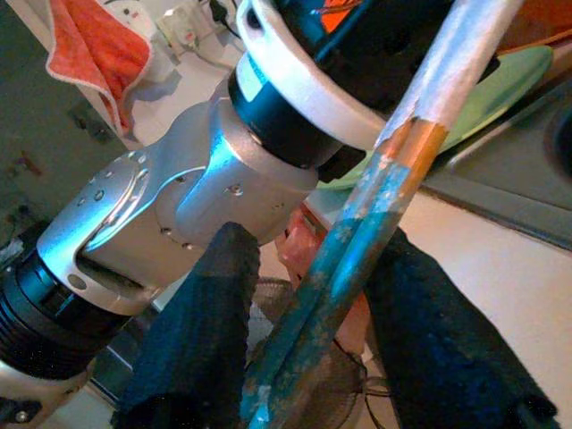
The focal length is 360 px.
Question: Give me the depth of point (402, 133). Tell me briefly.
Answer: Close to 76 millimetres.

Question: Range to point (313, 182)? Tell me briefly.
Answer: Roughly 132 millimetres from the viewpoint.

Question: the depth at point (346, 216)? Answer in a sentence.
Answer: Its depth is about 82 millimetres.

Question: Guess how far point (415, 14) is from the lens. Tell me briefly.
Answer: 84 millimetres or so.

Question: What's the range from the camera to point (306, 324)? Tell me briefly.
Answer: Estimated at 83 millimetres.

